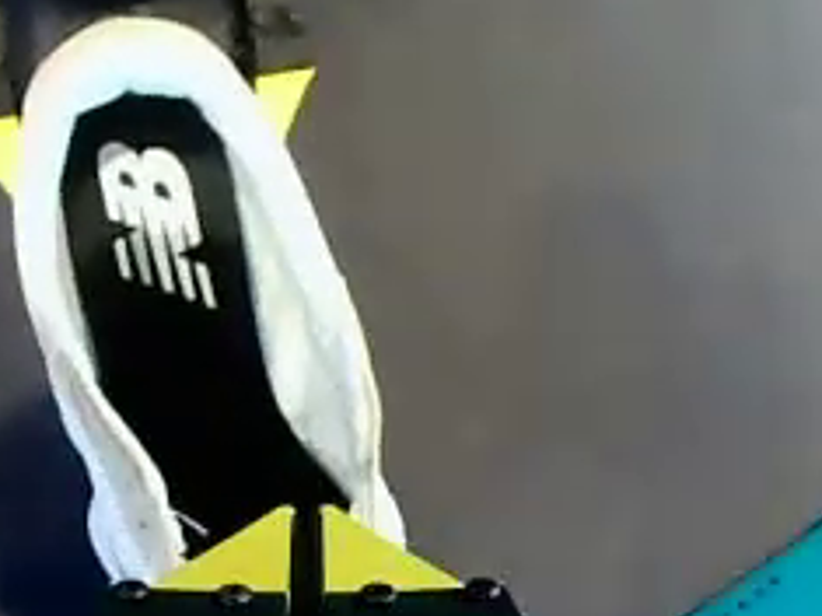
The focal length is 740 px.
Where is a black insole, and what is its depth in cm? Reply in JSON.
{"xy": [159, 246], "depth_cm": 23.8}
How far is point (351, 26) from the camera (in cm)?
29.6
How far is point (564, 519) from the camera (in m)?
0.312
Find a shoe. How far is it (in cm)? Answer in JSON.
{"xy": [197, 323], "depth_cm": 24.1}
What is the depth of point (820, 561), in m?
0.316
